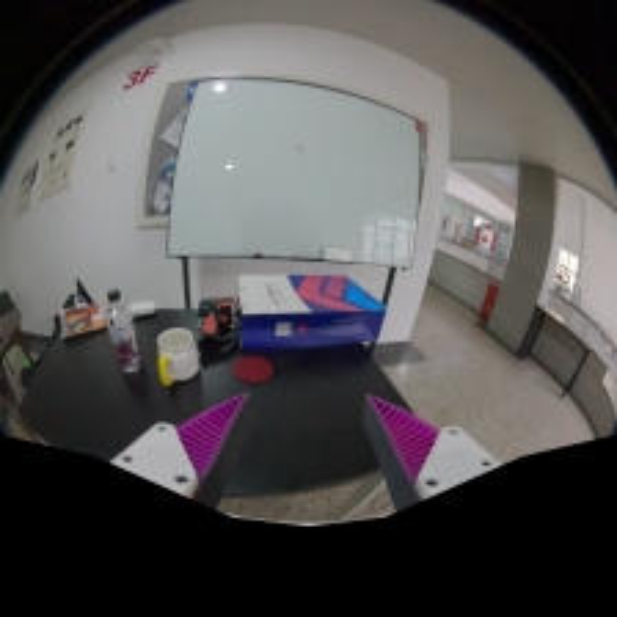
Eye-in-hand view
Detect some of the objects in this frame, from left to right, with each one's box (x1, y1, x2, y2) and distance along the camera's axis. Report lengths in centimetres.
clear plastic bottle: [105, 289, 140, 372], 37.1 cm
white mug: [157, 328, 201, 386], 41.7 cm
whiteboard: [168, 77, 424, 267], 88.6 cm
black and red device: [198, 300, 240, 350], 63.8 cm
red round coaster: [234, 355, 273, 383], 53.2 cm
blue cardboard box: [240, 275, 386, 350], 58.8 cm

